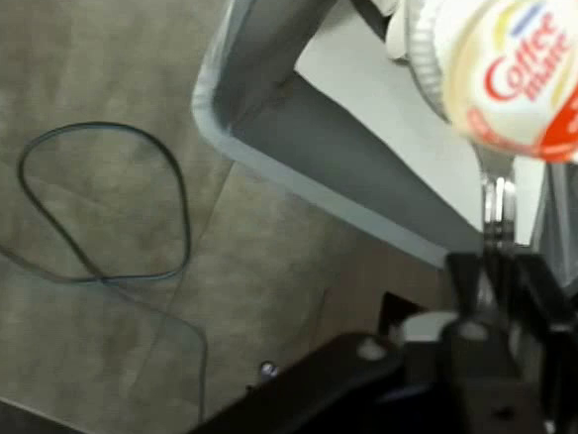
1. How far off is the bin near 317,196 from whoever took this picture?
66 cm
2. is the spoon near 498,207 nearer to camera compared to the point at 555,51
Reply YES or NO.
NO
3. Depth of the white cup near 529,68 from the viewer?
12 cm
